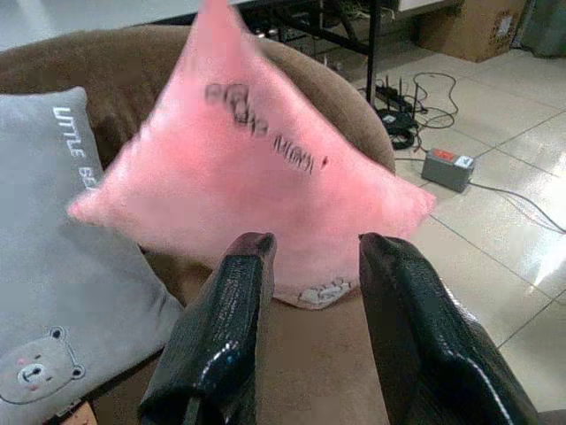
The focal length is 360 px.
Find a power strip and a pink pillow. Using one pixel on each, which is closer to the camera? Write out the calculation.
Power strip: pixel (449, 167), depth ≈ 135.4 cm
Pink pillow: pixel (247, 176), depth ≈ 36.5 cm
Depths: 36.5 < 135.4
Closer: pink pillow
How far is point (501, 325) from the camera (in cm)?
99.7
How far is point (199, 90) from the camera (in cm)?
32.1
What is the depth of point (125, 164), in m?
0.368
